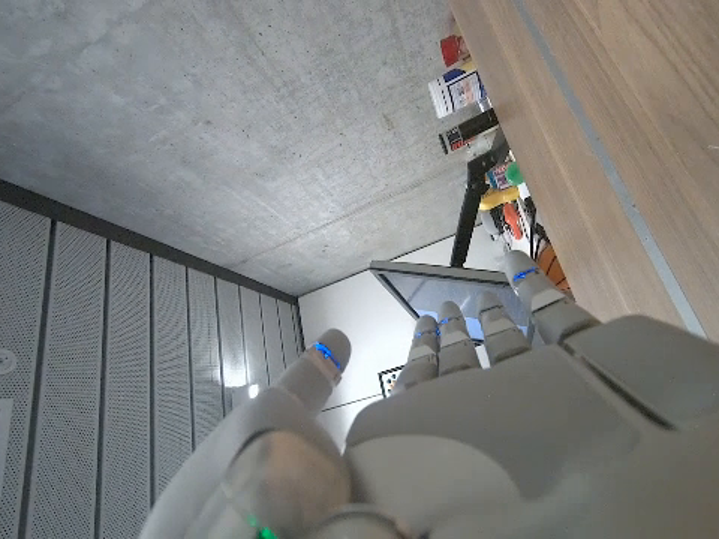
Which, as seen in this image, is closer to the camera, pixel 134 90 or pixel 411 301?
pixel 411 301

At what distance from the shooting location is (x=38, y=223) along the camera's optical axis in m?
1.312

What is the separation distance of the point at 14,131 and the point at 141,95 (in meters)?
0.410

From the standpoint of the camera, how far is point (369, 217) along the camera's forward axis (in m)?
1.999

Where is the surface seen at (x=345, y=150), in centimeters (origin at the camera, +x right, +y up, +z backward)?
(-5.7, 47.5, -148.0)

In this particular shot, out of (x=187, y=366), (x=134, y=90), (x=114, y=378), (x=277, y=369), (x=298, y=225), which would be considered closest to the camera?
(x=134, y=90)

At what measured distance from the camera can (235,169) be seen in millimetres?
1449

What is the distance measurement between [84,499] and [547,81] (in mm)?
1645

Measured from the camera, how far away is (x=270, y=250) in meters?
2.079

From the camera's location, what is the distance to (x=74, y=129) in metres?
1.151

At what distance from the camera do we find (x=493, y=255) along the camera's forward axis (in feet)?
7.554

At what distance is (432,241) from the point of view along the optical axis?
8.173ft

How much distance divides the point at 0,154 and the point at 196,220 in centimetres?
65.0

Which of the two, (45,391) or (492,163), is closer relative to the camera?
(492,163)

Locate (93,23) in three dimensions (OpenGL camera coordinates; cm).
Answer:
(-67.1, 57.3, -91.4)

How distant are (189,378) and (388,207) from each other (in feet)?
4.364

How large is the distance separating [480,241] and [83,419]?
2284 millimetres

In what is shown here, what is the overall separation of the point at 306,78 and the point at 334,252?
3.997 ft

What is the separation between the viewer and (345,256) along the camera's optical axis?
2.370 meters

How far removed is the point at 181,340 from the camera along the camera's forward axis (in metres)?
1.701

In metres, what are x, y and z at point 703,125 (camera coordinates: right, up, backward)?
(0.186, 0.072, -0.172)

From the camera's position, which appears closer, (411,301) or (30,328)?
(411,301)

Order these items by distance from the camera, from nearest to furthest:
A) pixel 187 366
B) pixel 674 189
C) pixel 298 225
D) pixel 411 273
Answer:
pixel 674 189
pixel 411 273
pixel 187 366
pixel 298 225
